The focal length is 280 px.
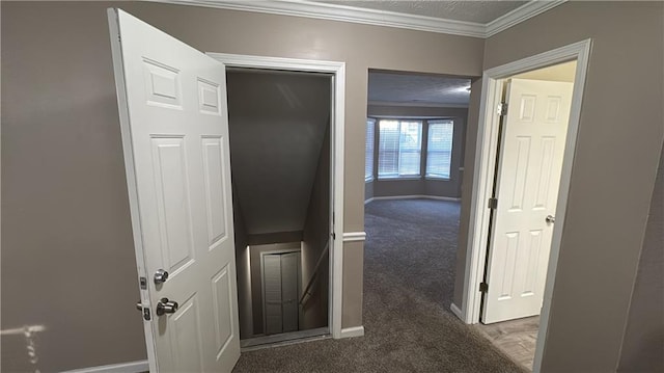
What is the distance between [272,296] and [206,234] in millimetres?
3337

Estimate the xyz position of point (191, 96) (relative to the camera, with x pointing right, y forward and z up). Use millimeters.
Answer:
(-687, 1359, 441)

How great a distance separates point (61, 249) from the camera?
5.34 feet

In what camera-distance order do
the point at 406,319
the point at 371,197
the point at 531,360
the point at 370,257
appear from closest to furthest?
the point at 531,360
the point at 406,319
the point at 370,257
the point at 371,197

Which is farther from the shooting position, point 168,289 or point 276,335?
point 276,335

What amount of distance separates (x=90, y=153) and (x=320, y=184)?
7.41 ft

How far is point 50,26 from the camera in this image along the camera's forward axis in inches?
57.4

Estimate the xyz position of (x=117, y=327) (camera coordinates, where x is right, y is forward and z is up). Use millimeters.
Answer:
(-1377, 1788, -907)

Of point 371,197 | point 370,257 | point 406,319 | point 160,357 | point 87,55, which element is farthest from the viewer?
point 371,197

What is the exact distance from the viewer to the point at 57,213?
160cm

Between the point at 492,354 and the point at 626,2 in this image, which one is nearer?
the point at 626,2

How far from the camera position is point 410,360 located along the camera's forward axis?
2.00 m

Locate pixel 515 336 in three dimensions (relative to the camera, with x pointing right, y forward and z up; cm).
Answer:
(149, 227, -122)

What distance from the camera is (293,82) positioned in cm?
257

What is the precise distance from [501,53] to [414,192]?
5.88 m

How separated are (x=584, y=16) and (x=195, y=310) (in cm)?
252

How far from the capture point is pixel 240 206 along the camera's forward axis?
3771mm

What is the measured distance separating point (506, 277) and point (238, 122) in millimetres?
2842

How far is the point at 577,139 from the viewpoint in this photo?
1459 mm

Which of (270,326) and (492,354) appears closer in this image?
(492,354)

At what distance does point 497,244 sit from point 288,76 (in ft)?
7.50

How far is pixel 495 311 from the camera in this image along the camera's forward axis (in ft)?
7.85

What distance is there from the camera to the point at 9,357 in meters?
1.61
